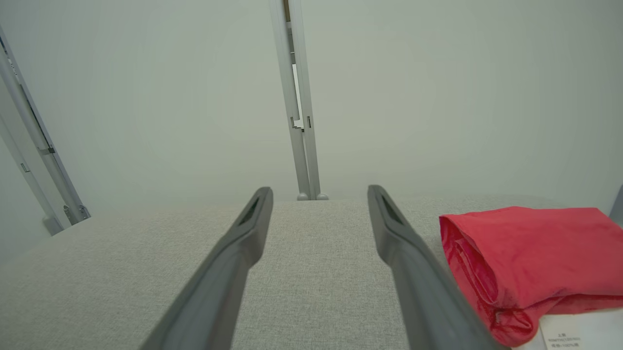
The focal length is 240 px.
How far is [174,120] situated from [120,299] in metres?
0.664

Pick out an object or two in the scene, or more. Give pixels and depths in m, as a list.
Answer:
- garment (525,258): 0.225 m

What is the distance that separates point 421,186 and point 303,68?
513mm

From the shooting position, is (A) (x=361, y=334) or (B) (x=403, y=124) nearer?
(A) (x=361, y=334)

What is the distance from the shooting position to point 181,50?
2.404 feet

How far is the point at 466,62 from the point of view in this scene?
0.618m

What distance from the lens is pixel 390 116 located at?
0.699 m

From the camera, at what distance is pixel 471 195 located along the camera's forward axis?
474 millimetres

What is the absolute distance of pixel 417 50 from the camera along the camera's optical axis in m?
0.628

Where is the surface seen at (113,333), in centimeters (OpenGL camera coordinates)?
(-22.4, -18.3, -25.9)

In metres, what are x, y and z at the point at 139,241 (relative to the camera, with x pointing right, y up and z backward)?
(-0.309, -0.124, -0.426)

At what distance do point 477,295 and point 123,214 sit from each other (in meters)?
0.704

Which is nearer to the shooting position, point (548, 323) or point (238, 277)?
point (238, 277)

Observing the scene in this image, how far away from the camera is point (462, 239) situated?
0.861 feet

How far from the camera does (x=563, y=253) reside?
21.8cm

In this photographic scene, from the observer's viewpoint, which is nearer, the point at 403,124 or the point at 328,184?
the point at 403,124

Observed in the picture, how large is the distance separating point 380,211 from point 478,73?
0.729 metres

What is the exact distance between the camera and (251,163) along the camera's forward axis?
0.835 metres
